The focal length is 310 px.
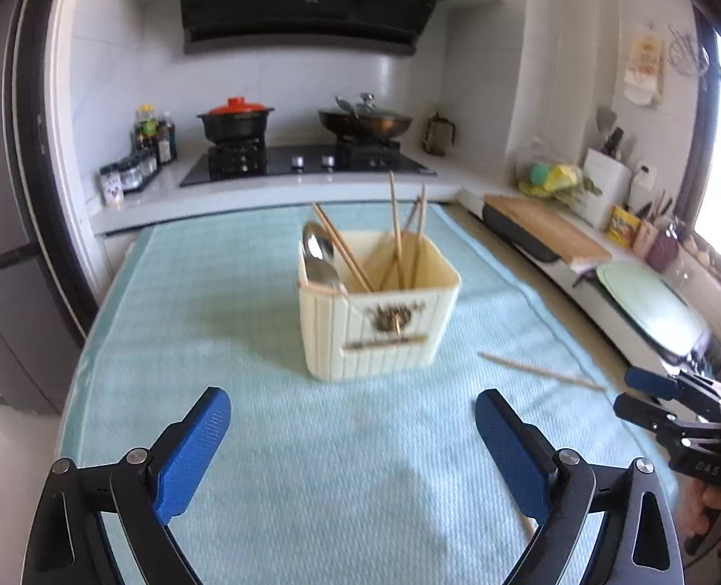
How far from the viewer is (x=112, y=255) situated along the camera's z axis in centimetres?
63.8

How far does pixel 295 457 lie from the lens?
0.885 ft

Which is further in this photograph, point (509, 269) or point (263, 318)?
point (509, 269)

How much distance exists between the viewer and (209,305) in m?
0.432

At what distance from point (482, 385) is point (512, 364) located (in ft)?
0.227

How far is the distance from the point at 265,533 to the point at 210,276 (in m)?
0.419

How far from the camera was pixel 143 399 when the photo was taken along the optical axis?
0.287 meters

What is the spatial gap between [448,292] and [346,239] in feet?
0.482

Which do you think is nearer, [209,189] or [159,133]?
[209,189]

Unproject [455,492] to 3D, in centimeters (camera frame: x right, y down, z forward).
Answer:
(9.6, 19.6, 24.8)

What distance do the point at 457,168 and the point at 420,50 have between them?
60.8 cm

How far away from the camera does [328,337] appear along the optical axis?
303 millimetres

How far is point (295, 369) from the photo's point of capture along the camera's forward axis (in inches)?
14.15

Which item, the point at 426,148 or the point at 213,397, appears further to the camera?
the point at 426,148

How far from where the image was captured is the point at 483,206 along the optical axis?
2.469 feet

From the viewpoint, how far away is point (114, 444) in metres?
0.231

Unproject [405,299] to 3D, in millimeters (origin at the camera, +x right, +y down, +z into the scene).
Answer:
(43, 7, 292)

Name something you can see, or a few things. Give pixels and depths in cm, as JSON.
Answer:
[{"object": "metal spoon", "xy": [319, 254], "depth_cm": 35.2}, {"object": "teal mat", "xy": [254, 324], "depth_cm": 41.1}, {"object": "cream utensil holder", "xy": [378, 319], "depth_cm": 29.8}]
